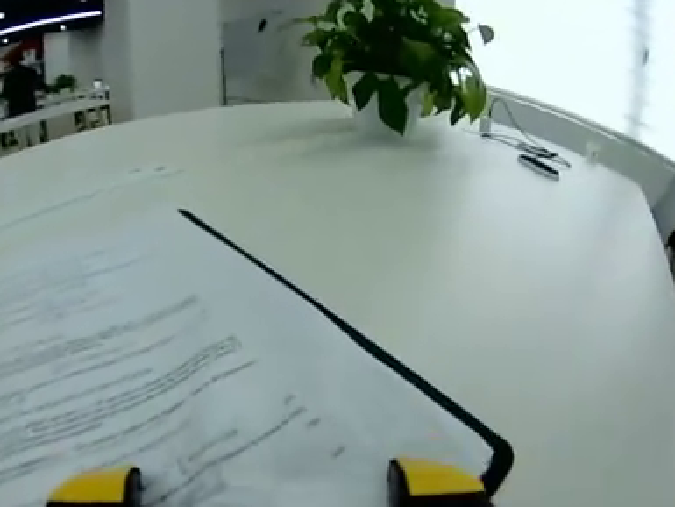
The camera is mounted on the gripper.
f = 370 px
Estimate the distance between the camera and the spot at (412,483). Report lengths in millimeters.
85 millimeters.
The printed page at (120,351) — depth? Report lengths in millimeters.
149 millimeters.
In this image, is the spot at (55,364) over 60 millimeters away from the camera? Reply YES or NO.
YES.
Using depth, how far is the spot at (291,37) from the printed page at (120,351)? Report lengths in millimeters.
3071 millimeters.
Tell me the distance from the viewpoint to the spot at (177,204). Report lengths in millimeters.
332 millimeters.
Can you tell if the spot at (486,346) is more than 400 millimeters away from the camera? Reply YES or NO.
NO.
